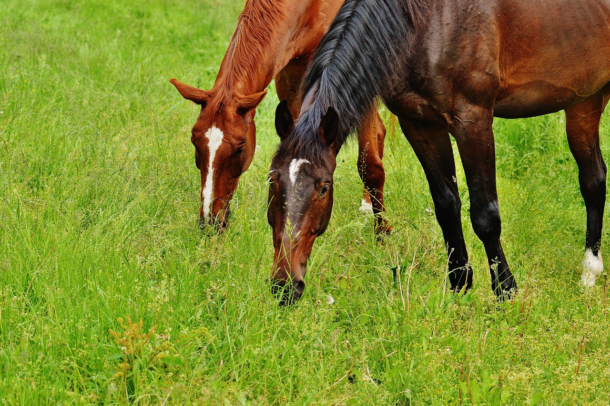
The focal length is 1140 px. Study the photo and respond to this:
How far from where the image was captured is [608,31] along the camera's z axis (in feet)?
25.7

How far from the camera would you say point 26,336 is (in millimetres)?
4664

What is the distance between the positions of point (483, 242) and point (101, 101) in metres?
5.82

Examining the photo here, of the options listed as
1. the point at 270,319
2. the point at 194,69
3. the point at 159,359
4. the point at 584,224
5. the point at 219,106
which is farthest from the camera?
the point at 194,69

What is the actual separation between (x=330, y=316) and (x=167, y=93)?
8.70 metres

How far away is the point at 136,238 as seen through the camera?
22.5 feet

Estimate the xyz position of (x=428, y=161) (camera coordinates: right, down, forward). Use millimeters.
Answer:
(822, -277, 7613)

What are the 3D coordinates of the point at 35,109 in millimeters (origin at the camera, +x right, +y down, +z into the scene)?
(-2456, -850, 10383)

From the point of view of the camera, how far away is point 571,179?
11.0 metres

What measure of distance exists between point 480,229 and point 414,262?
482mm

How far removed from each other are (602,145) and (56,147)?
224 inches

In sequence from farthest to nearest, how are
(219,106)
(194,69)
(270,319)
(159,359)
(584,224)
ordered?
(194,69)
(584,224)
(219,106)
(270,319)
(159,359)

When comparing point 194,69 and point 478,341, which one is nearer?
point 478,341

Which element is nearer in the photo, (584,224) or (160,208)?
(160,208)

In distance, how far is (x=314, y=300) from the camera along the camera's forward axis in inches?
248

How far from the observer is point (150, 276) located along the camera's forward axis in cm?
605

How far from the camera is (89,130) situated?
33.7 feet

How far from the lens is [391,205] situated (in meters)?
9.87

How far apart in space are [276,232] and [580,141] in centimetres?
408

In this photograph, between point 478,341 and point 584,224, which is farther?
point 584,224

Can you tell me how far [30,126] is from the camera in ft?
31.1

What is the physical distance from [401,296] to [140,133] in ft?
16.7

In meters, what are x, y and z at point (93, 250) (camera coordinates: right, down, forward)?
(-1.12, 0.25, 6.05)
